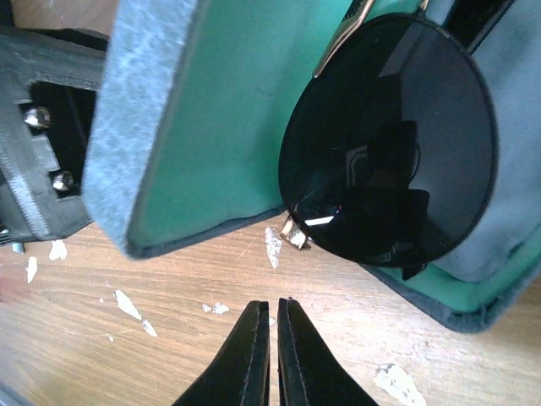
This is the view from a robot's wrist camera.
Estimate depth: point (406,196).
Answer:
85 millimetres
quick check: point (515,308) or point (166,368) closer to cam?
Answer:
Point (515,308)
Please tell me the depth of point (454,153) as seen from the camera.
Answer:
79 millimetres
Please report the distance between the lens and point (12,303).
Answer:
347 millimetres
Please verify whether the lens is less than 30 millimetres from point (302,326).
Answer:
No
Looking at this photo, what's the depth of point (329,187)?
Answer:
93 millimetres
If I drew a straight line from point (166,368) to point (302,326), how long would it be?
Answer:
163 millimetres
